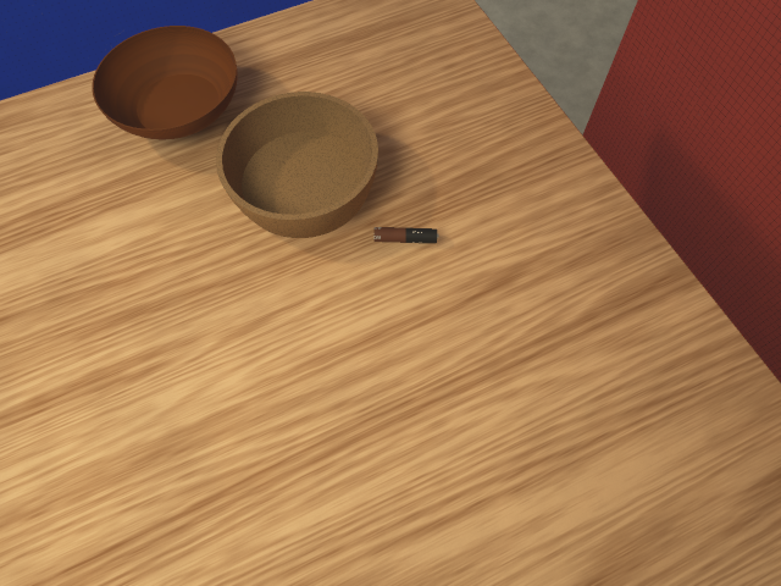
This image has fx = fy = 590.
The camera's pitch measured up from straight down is 26 degrees.
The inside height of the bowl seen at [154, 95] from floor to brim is 29 mm.
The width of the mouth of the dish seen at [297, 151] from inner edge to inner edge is 104 mm.
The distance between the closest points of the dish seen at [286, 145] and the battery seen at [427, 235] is 18 mm.
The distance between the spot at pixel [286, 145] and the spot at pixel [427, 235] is 135 mm.
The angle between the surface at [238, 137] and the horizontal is 82 degrees.
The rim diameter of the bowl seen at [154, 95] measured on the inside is 104 mm.
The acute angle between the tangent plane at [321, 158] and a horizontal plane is 0 degrees.
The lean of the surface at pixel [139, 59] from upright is 35 degrees.
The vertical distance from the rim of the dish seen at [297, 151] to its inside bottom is 31 mm.
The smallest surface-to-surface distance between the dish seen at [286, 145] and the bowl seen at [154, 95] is 17 mm.
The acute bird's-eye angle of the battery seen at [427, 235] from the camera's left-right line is 3 degrees.
